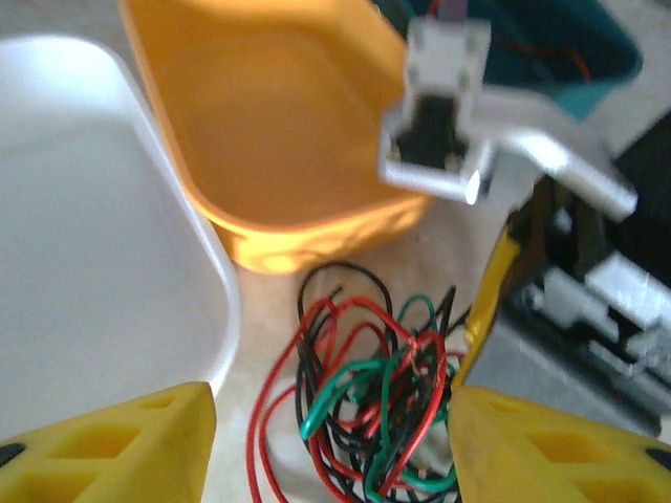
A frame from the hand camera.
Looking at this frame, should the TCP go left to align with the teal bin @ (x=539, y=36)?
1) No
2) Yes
1

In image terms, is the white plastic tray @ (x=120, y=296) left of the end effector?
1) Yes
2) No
1

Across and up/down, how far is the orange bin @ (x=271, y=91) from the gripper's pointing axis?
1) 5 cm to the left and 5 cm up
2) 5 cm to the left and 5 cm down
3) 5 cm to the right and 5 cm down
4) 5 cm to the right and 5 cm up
1

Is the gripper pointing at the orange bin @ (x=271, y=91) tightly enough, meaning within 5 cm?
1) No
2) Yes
1

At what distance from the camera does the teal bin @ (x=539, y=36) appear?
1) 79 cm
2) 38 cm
2

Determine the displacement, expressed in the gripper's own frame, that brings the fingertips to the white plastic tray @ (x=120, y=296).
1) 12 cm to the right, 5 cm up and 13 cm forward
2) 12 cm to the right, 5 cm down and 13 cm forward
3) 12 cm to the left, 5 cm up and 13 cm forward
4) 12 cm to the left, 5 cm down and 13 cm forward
4

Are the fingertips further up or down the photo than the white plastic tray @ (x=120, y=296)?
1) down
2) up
1

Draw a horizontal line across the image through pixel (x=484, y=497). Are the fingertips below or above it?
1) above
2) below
1

